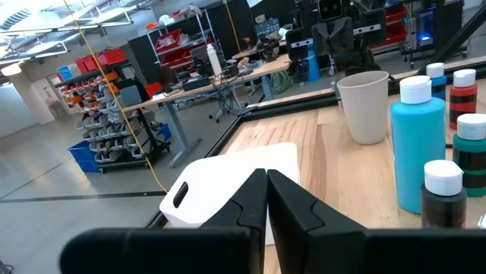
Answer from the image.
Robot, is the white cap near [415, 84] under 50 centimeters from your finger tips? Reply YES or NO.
YES
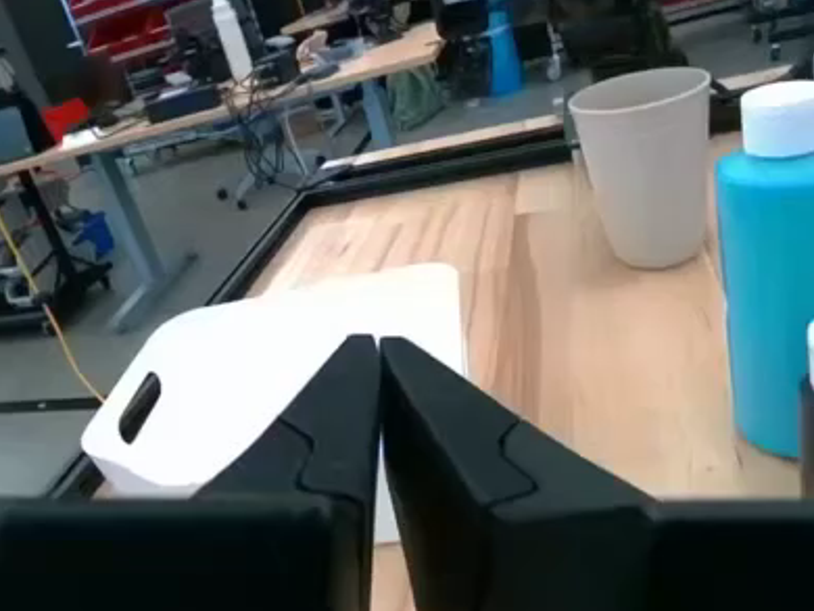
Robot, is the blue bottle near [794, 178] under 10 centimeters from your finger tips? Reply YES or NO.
NO
